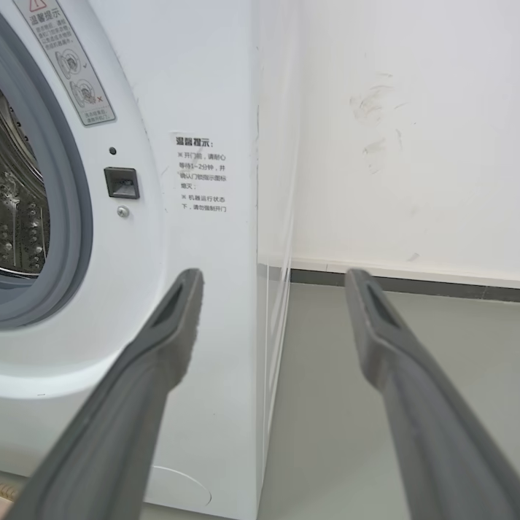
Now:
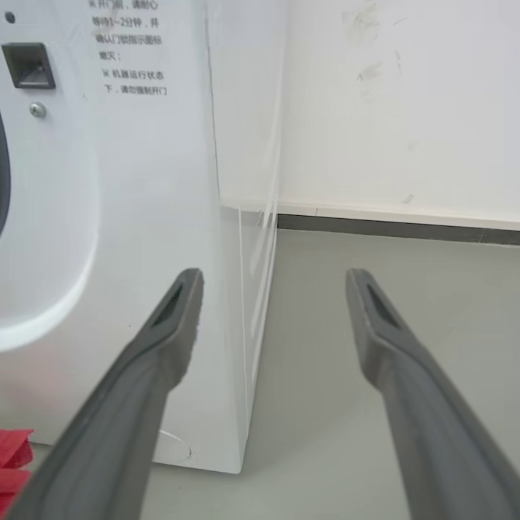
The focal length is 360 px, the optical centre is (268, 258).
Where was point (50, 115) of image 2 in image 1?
[132, 215]
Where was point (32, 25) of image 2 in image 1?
[128, 157]
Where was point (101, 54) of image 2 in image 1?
[182, 185]
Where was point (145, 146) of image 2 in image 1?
[205, 244]
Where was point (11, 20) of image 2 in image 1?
[113, 153]
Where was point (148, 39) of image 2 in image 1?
[216, 177]
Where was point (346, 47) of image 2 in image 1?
[353, 127]
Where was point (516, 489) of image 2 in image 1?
on the gripper
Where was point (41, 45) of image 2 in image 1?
[133, 170]
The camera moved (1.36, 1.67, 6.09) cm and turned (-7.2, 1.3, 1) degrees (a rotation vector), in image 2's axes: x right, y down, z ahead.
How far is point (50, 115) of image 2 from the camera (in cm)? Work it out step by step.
In image 1: (132, 215)
Lens distortion: small
Corrected for the turn = (132, 215) rotated by (7.2, -1.3, -1) degrees = (118, 170)
Shift in x = 118 - 50 = 68 px
Pixels from centre = 118 - 268 = -150 px
Depth = (focal length * move right - pixels from centre * move ahead) / shift = (360 * 1.36 - (-150) * 6.09) / 68 = (489.6 - (-913.5)) / 68 = 1403.1 / 68 = 20.6 cm
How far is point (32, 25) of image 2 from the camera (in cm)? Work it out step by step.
In image 1: (128, 157)
Lens distortion: too large to triangulate
Depth ~ 17.0 cm
